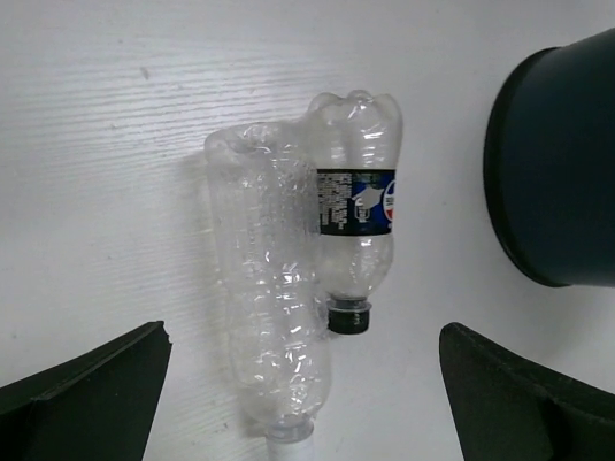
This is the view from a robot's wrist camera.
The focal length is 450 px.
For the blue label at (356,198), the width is 47 millimetres.
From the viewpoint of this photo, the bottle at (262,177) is 250 millimetres away.
